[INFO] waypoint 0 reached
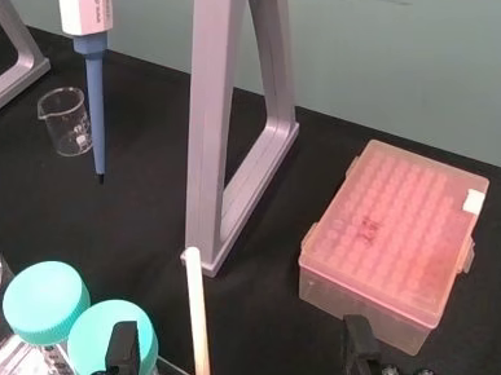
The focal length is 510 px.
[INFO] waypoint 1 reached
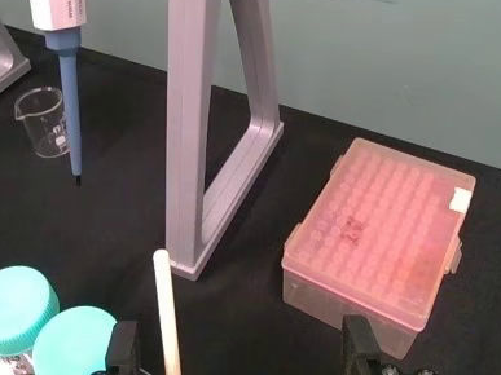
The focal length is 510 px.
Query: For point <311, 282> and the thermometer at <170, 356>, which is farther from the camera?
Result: Looks like point <311, 282>.
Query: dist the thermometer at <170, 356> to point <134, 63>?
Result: ~40.1 cm
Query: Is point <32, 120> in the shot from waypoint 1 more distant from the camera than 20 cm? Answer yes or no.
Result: yes
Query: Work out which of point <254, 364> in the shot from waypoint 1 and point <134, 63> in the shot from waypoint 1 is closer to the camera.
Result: It's point <254, 364> in the shot from waypoint 1.
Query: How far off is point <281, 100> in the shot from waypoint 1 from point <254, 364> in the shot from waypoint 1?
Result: ~59.1 cm
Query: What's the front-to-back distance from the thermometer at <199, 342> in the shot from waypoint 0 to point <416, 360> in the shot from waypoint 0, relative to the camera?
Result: Around 13.7 cm deeper.
